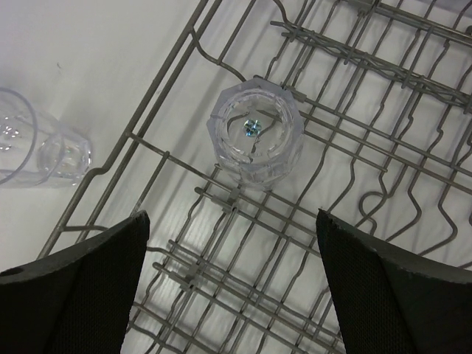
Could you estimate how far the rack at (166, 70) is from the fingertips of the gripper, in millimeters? 145 mm.
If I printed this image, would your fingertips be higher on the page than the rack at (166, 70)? No.
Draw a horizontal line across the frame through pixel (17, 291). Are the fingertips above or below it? Above.
